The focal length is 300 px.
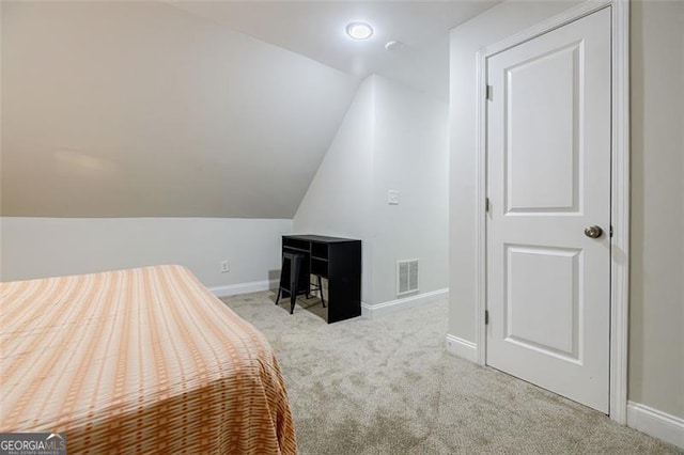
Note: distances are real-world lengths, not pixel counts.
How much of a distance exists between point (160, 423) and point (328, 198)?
298 centimetres

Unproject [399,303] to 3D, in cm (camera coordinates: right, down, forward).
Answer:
(59, 79, 307)

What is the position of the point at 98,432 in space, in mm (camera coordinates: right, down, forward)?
(-417, 351, 511)

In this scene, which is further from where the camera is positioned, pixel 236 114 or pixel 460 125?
pixel 236 114

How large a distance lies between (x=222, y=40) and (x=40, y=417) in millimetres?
2473

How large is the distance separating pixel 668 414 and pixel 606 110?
1408 mm

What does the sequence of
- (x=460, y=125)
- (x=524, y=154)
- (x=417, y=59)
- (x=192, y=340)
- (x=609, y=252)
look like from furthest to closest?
1. (x=417, y=59)
2. (x=460, y=125)
3. (x=524, y=154)
4. (x=609, y=252)
5. (x=192, y=340)

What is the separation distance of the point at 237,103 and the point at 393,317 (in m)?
2.47

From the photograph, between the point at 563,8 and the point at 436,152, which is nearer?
the point at 563,8

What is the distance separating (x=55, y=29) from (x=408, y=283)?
3374mm

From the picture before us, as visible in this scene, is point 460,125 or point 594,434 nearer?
point 594,434

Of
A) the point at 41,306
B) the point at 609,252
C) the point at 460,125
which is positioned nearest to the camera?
the point at 41,306

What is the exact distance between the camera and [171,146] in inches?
109

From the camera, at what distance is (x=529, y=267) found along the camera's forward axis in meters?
1.77

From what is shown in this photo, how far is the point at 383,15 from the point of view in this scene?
1996 mm

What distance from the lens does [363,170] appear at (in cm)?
293

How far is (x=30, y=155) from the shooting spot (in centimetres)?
240

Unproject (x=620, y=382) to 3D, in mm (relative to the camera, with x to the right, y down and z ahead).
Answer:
(1328, 742, 1421)

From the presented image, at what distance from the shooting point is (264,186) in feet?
11.7

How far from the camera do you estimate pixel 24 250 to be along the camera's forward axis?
2.76 meters

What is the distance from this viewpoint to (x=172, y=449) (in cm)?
57

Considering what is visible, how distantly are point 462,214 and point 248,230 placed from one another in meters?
2.74

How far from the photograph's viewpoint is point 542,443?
128cm
